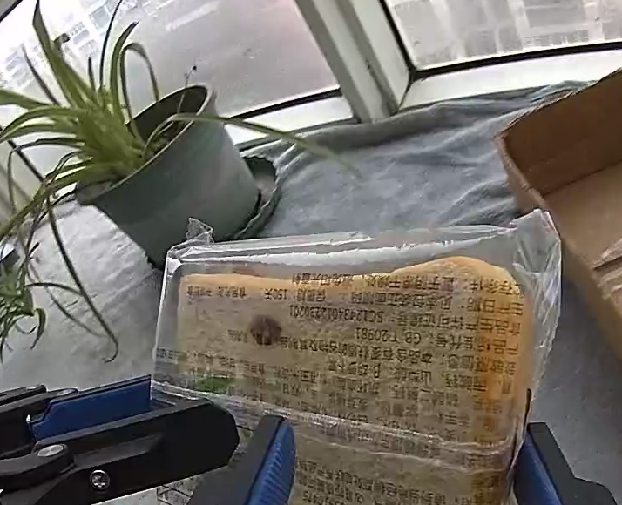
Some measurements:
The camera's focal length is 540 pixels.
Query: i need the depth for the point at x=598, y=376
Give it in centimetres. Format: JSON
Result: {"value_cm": 23.1}
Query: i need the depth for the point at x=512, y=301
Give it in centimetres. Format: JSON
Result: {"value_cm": 9.8}
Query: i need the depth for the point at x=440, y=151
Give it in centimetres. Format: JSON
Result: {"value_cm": 41.4}
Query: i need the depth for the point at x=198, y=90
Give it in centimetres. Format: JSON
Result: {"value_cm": 46.5}
